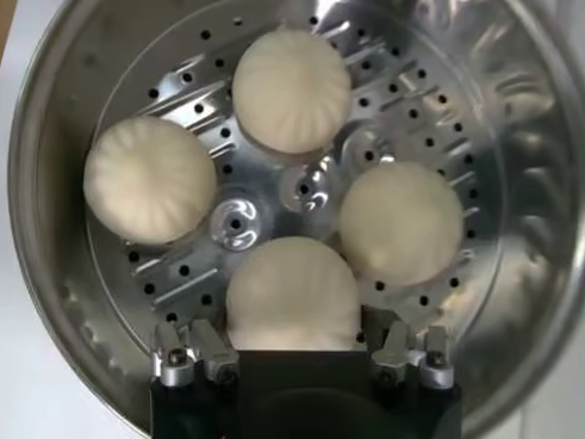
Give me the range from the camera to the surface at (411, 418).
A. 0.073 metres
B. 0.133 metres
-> B.
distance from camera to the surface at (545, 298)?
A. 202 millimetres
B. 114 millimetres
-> A.
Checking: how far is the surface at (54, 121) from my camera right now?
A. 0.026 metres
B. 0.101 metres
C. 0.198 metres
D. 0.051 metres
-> C.
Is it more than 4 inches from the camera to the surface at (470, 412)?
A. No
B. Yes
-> B.
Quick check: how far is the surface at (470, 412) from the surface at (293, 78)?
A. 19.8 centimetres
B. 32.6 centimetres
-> A.
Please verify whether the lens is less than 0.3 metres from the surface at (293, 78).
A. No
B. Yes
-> B.
